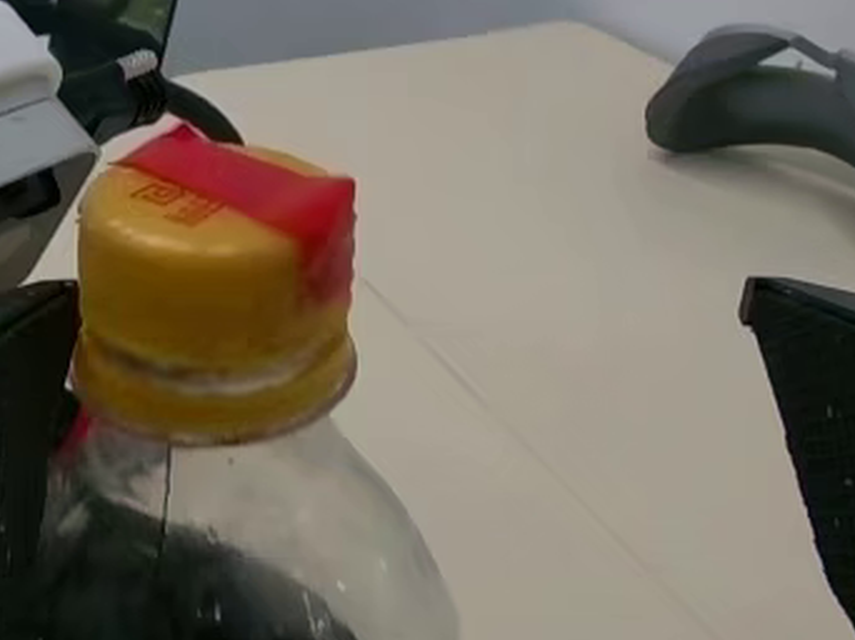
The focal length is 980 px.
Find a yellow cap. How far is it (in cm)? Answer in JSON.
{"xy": [213, 336], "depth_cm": 9.1}
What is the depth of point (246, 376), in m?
0.094
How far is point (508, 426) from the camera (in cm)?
39.2
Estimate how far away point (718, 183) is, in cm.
58.2
